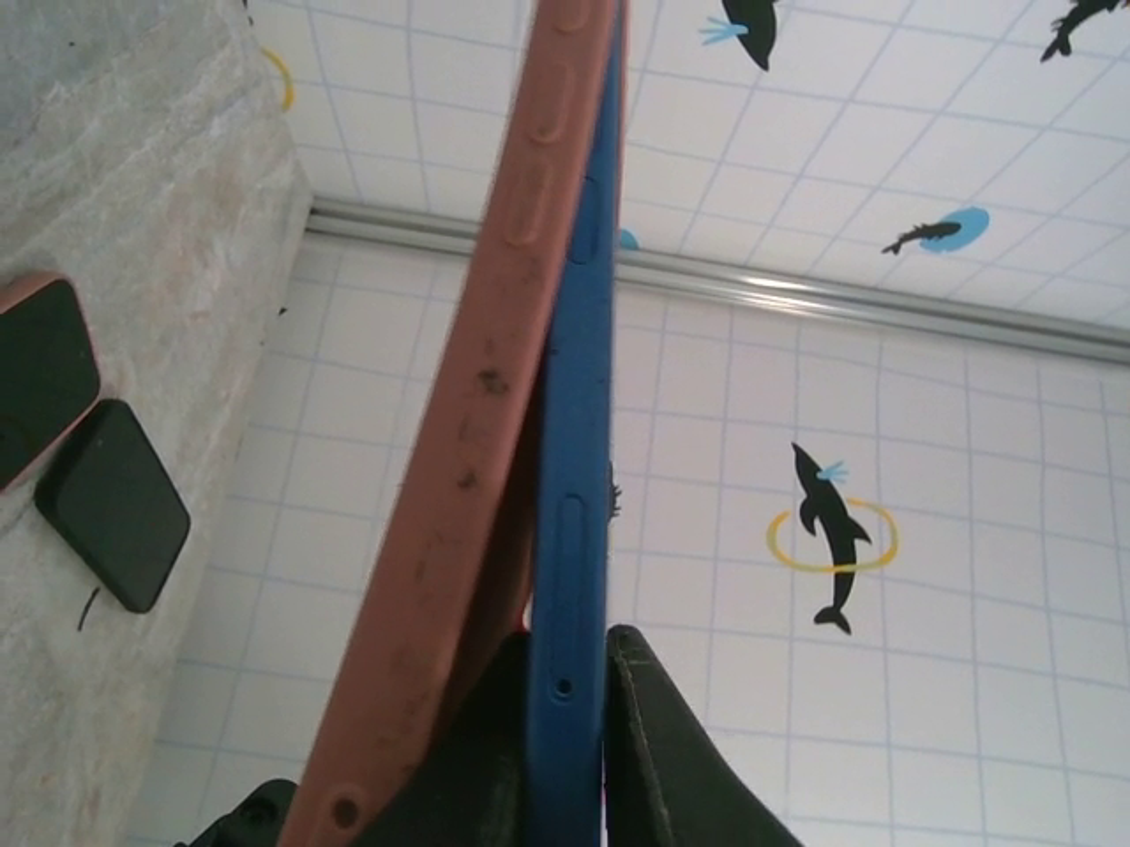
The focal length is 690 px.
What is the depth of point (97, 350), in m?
0.37
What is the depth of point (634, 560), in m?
0.66
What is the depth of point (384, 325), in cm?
70.5
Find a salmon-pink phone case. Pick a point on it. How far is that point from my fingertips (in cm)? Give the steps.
Where the fingertips would meet: at (572, 665), depth ≈ 9.6 cm
Salmon-pink phone case: at (48, 366), depth ≈ 31.5 cm
Ahead = object depth − fingertip depth = 31.5 − 9.6 = 21.9 cm
Right of the fingertips ≈ -23.9 cm
Down from the fingertips ≈ -6.1 cm
Distance = √(ahead² + right² + down²) = √(21.9² + (-23.9)² + (-6.1)²) = 33.0 cm
